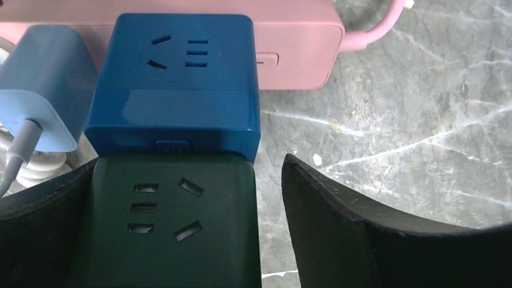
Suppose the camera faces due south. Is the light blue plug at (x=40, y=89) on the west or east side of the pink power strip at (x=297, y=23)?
east
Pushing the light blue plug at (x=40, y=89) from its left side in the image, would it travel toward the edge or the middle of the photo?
the middle
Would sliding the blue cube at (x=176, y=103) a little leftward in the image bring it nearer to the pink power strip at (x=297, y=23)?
no
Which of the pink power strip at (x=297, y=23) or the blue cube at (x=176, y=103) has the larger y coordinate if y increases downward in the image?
the blue cube
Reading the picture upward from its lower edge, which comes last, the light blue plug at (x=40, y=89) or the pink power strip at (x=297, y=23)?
the pink power strip
